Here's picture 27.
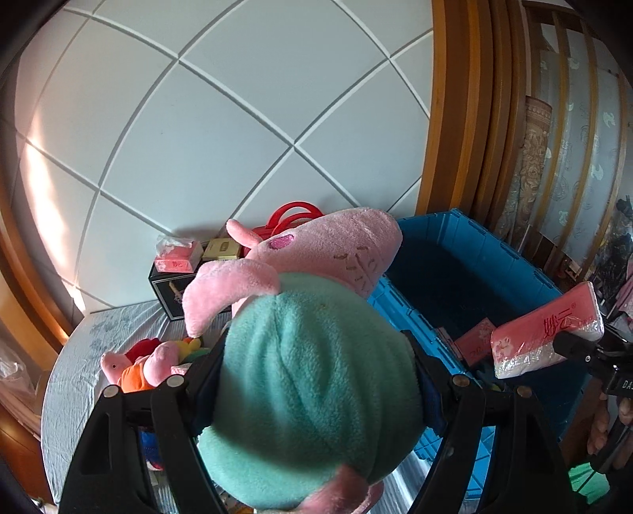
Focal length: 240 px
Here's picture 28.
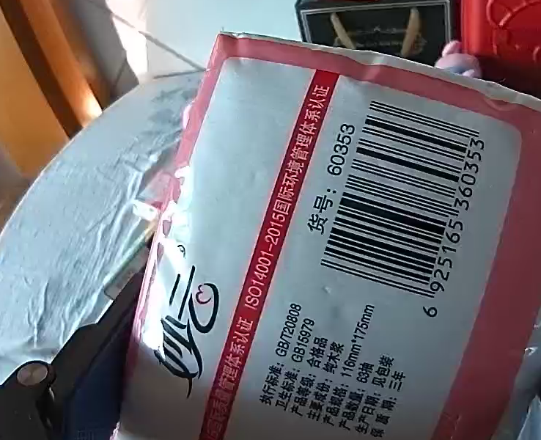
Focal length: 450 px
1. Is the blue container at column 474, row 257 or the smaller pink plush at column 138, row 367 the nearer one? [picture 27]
The smaller pink plush.
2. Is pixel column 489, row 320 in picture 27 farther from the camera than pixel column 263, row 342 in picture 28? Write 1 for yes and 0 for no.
1
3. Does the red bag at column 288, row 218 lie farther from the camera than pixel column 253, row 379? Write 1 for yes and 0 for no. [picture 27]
1
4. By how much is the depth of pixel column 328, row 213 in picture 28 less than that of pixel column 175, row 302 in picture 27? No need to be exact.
0.55 m.
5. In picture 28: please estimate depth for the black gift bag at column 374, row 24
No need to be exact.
Roughly 0.71 m.
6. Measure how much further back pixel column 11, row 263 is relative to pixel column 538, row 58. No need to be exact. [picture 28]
Roughly 0.14 m.
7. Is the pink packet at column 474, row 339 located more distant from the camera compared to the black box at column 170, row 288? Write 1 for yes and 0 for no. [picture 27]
0
